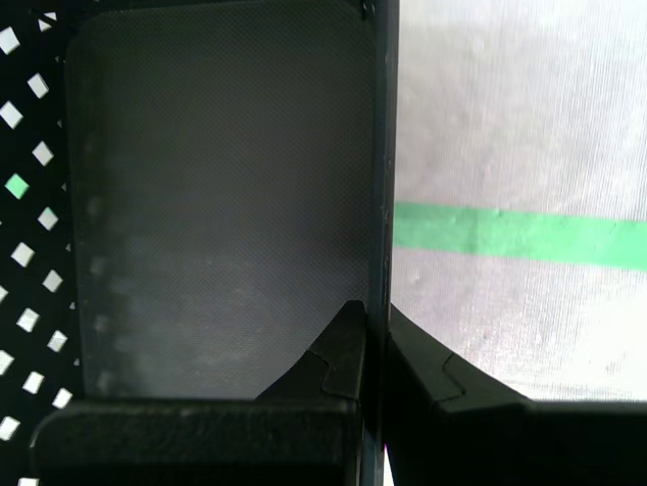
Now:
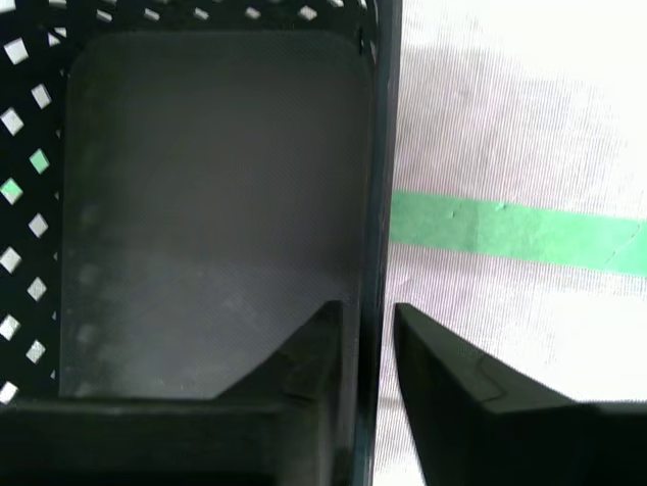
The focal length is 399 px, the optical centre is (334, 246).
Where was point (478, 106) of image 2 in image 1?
[473, 127]
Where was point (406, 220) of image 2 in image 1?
[415, 227]
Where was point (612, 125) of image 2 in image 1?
[590, 139]
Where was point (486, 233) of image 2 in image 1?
[484, 236]
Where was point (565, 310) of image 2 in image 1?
[555, 300]
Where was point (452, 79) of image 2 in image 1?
[450, 103]
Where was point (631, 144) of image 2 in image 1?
[607, 155]
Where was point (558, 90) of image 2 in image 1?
[543, 110]
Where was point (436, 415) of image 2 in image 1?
on the gripper
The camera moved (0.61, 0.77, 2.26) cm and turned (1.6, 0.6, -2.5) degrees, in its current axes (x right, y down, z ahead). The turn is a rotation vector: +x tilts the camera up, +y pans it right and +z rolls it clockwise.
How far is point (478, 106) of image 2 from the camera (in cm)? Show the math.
In image 1: (473, 127)
Lens distortion: small
Without the rotation = (473, 127) rotated by (-1.6, -0.6, 2.5) degrees = (472, 145)
Shift in y = 145 - 106 = 39 px
Pixels from centre = 145 - 246 = -101 px
Depth = (focal length * move down - pixels from centre * move ahead) / shift = (399 * 0.77 - (-101) * 2.26) / 39 = (307.23 - (-228.26)) / 39 = 535.49 / 39 = 13.7 cm
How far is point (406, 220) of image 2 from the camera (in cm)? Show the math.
In image 1: (415, 227)
Lens distortion: small
Without the rotation = (415, 227) rotated by (-1.6, -0.6, 2.5) degrees = (411, 242)
Shift in y = 242 - 220 = 22 px
Pixels from centre = 242 - 246 = -4 px
Depth = (focal length * move down - pixels from centre * move ahead) / shift = (399 * 0.77 - (-4) * 2.26) / 22 = (307.23 - (-9.04)) / 22 = 316.27 / 22 = 14.4 cm
